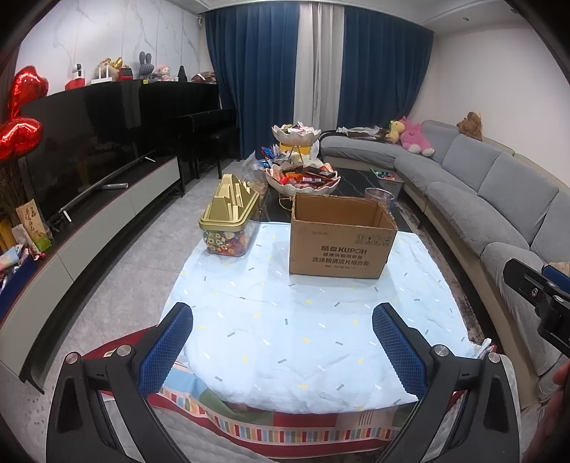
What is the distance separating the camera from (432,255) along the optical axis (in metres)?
1.22

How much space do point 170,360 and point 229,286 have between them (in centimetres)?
41.9

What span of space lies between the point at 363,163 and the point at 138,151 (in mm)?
2115

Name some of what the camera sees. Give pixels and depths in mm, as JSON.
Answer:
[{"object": "striped mat", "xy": [292, 427], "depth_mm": 324}, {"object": "pale blue cloth", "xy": [303, 321], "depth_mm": 420}, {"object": "open cardboard box", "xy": [342, 237], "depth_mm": 444}, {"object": "gold lid", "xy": [230, 223], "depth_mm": 518}]

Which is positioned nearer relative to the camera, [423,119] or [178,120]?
[178,120]

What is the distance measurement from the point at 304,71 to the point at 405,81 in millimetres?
1357

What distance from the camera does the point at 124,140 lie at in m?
1.31

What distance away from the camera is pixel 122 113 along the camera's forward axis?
45.78 inches

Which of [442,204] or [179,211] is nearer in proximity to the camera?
[442,204]

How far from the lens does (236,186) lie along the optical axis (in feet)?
1.83

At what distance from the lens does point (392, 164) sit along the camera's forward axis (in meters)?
1.88

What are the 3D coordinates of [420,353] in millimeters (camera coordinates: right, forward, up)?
(52, 63, -42)

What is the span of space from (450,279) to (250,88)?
2.84 meters

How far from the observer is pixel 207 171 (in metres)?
2.38

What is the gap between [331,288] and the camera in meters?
0.49

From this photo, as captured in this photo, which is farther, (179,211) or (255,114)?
(255,114)

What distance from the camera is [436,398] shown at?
0.04 m

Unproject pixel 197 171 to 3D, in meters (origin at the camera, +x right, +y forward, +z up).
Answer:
(-0.918, 2.143, 0.765)
